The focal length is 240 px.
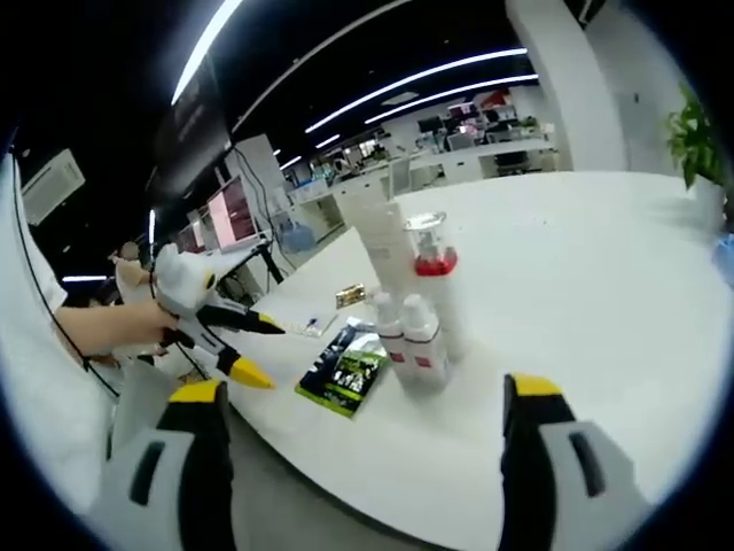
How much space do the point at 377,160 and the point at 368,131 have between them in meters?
0.76

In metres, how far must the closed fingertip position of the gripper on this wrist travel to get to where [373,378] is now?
0.17

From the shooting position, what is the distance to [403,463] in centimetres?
17.0

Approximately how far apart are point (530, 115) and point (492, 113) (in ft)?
6.71

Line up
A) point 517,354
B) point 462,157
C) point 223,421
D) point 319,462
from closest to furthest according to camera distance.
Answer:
point 223,421 → point 319,462 → point 517,354 → point 462,157

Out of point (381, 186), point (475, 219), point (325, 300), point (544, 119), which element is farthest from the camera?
point (544, 119)

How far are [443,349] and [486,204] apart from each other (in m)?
0.61

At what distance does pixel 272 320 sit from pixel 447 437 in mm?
271

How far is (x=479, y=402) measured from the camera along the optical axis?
0.20 m

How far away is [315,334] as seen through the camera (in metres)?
0.41

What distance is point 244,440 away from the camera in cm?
24.6

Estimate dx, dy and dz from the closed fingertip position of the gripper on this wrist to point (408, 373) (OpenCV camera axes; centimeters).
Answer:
(3.5, 5.0, 10.9)

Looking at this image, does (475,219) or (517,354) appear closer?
(517,354)

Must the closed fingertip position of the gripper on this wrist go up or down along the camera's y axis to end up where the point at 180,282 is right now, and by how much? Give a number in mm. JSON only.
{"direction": "up", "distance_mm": 45}

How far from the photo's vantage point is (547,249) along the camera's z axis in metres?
0.35

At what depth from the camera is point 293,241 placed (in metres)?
3.62

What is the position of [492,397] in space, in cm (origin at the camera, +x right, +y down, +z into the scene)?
(12.8, 12.4, 19.3)

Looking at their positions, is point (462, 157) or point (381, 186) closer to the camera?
point (462, 157)

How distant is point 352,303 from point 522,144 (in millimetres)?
2827

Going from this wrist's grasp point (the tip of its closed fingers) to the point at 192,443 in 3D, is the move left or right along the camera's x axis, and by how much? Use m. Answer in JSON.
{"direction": "left", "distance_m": 0.071}

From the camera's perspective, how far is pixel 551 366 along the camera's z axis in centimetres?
18.4

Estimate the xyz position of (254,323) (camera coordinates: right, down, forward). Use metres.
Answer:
(-0.156, 0.069, 0.308)

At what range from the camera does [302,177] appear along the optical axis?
5.10 meters

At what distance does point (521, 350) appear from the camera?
0.731 ft

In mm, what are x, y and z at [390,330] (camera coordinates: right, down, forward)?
(24, 52, 216)

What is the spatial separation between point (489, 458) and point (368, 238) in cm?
24.5

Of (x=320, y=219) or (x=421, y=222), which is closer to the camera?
(x=421, y=222)
